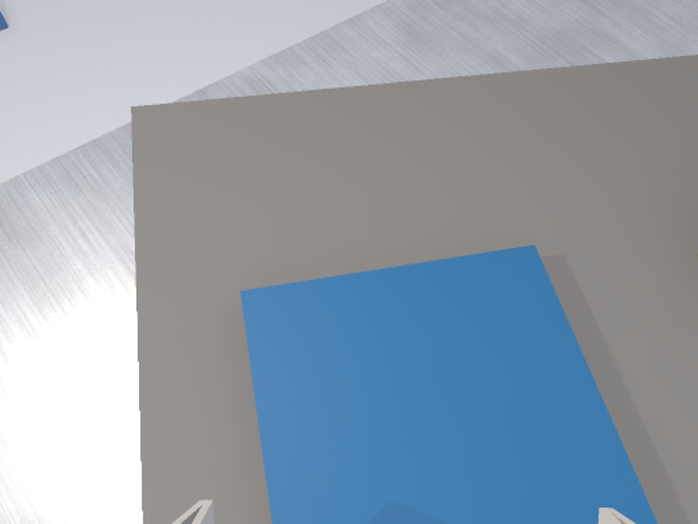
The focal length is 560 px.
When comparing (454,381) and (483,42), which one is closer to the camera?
(454,381)

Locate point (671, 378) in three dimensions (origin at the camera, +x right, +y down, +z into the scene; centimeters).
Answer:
(10.4, 3.8, 18.0)

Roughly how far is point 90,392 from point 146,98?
1401 mm

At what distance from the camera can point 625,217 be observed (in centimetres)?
21.1

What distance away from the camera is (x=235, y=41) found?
154.8 cm

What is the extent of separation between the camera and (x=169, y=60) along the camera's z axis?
149.2cm

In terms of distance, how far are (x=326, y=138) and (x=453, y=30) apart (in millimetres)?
92

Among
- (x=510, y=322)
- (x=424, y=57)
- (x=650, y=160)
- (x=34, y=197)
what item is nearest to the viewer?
(x=510, y=322)

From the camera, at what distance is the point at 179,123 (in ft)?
0.714

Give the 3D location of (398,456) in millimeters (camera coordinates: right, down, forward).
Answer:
(14, 53, 152)

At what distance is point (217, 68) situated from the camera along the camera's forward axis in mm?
1490

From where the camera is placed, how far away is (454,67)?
0.813 feet

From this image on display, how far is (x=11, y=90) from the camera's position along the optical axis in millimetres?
1397

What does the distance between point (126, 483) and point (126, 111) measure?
1.403 meters

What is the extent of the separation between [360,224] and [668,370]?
0.112 metres

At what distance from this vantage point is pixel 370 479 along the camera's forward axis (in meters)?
0.149

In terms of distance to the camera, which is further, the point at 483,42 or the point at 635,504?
the point at 483,42
